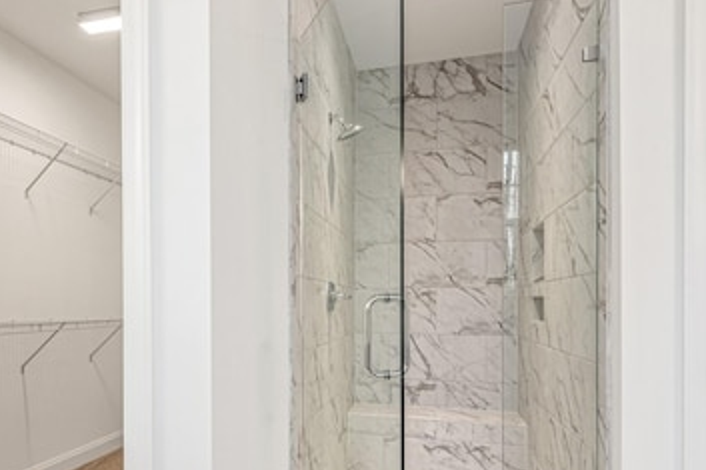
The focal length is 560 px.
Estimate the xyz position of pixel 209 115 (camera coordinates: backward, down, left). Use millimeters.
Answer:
(-1348, -278, 348)

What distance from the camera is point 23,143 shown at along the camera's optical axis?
324 centimetres

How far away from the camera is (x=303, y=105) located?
213 centimetres

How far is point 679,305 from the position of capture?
1.70 metres

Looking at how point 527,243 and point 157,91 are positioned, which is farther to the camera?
point 527,243

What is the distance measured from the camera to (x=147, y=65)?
4.45ft

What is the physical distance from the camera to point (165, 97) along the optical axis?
1.37 m

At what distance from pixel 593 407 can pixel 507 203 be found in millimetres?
1459

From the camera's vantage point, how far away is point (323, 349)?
2044 mm

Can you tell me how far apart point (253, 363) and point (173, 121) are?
699 millimetres

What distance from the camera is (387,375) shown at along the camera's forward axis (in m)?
1.69

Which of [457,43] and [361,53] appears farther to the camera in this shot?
[457,43]

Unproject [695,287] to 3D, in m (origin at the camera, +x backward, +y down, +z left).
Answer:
(-1.69, 0.16, -0.93)

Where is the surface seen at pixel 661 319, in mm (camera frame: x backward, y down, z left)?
(-1704, 250, -855)

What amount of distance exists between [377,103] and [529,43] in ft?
3.78

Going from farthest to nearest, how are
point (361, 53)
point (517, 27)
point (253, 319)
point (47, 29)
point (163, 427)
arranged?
point (47, 29)
point (517, 27)
point (361, 53)
point (253, 319)
point (163, 427)

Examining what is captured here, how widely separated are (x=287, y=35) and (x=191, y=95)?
0.85 metres

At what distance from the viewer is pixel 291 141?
2093 mm

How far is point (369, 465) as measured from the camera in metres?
1.80

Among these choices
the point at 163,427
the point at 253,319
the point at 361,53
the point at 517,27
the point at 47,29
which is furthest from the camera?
the point at 47,29

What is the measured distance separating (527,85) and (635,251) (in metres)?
1.17

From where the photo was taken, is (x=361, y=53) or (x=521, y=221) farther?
(x=521, y=221)

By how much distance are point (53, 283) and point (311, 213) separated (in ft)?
7.46
